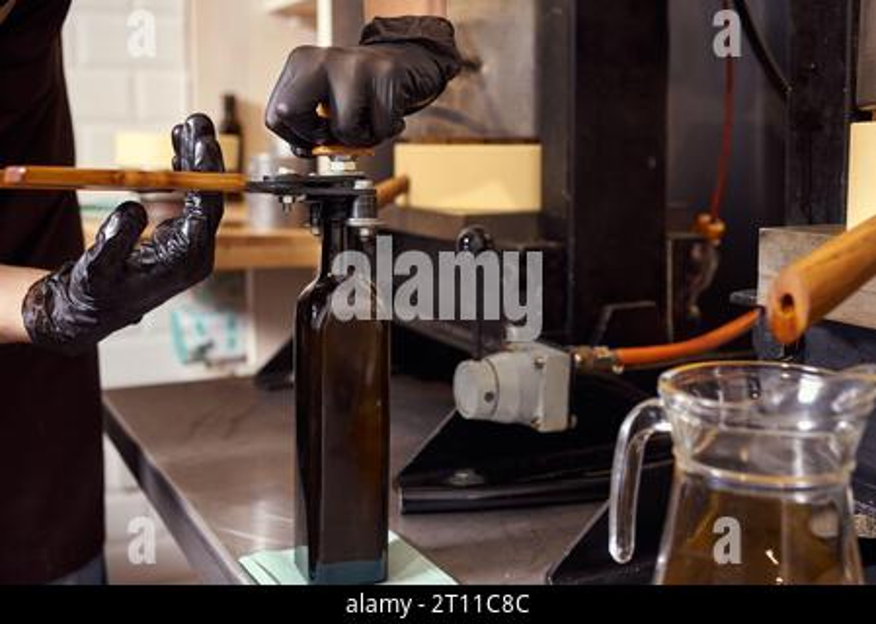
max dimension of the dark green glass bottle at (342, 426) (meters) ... 0.3
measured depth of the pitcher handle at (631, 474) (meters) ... 1.0
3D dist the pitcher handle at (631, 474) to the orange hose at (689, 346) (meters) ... 0.5
